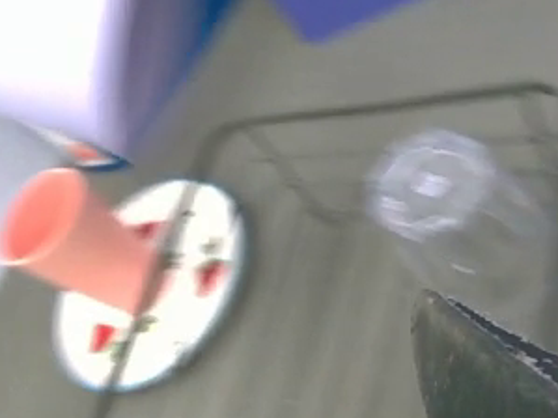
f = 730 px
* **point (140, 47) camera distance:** 20.9 cm
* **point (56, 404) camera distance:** 63.6 cm
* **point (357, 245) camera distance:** 54.9 cm
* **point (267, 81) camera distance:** 72.4 cm
